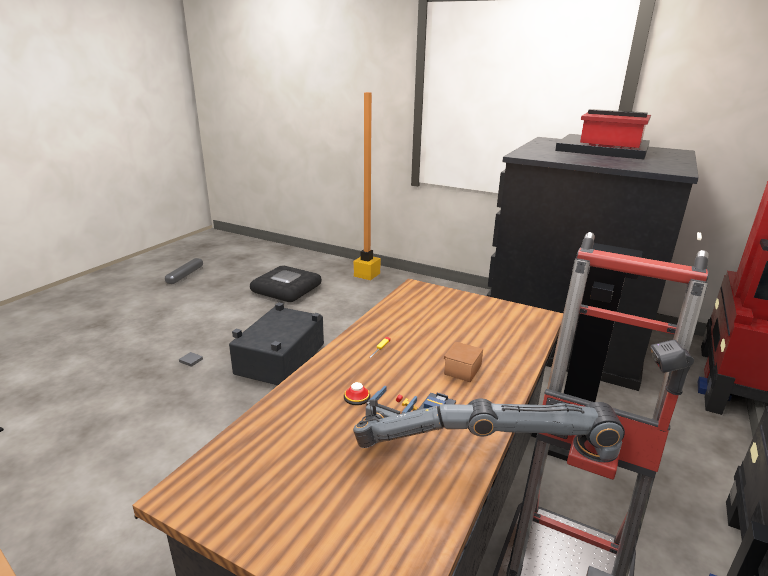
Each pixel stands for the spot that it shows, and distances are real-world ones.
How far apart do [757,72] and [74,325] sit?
18.761 feet

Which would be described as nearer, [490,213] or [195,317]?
[195,317]

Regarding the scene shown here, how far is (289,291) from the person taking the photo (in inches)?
190.51

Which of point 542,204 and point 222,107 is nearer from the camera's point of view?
point 542,204

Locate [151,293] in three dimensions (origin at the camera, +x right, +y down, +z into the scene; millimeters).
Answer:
(-2286, 54, 5035)

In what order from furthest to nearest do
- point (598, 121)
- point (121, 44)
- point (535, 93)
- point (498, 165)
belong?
point (121, 44) → point (498, 165) → point (535, 93) → point (598, 121)

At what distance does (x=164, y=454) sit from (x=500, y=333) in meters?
2.103

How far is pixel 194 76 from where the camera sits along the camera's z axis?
19.898 ft

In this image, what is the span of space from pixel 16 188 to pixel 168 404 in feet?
9.406

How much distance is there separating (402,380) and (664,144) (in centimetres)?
319.0

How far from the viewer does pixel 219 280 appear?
5341 millimetres

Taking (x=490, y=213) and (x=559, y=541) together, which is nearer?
(x=559, y=541)

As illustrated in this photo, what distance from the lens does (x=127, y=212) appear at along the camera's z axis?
5808 millimetres

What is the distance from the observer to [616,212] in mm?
3362

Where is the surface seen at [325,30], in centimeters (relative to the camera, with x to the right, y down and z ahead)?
(-58.0, -255.3, 507.6)

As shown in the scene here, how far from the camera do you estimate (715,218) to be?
4106 millimetres

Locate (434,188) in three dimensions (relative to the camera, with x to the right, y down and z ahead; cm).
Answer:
(50.8, -100.1, 515.3)

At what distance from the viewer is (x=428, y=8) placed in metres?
4.524

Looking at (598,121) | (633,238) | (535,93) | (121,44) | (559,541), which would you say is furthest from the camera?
(121,44)

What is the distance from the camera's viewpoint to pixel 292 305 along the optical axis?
4855 millimetres

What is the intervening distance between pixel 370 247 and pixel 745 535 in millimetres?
3935

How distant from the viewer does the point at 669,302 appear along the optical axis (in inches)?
177.34

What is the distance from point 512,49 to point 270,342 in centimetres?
313.7
